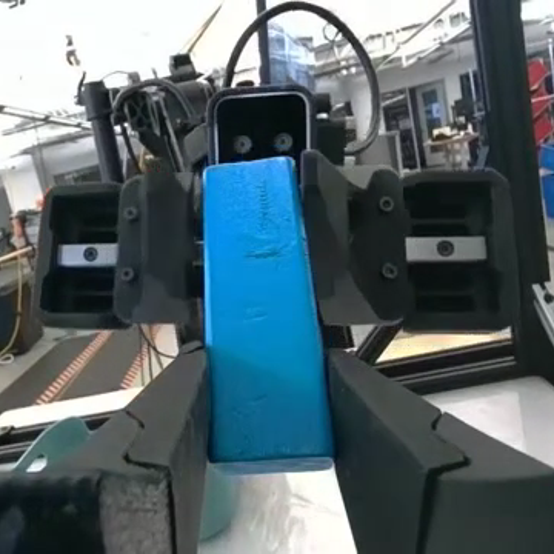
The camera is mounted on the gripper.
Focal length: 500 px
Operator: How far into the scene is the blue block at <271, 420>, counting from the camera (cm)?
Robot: Approximately 10.7 centimetres
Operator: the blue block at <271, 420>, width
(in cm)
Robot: Approximately 2.7 centimetres
